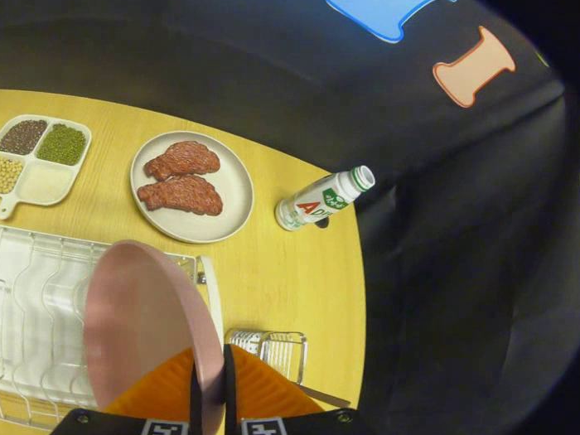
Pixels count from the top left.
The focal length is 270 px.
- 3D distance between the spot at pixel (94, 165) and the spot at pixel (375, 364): 96.2 centimetres
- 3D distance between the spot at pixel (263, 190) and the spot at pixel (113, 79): 35.3 centimetres
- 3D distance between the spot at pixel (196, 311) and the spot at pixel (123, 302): 11.3 centimetres
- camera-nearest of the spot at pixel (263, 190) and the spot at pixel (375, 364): The spot at pixel (263, 190)
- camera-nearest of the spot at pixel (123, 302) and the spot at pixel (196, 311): The spot at pixel (196, 311)
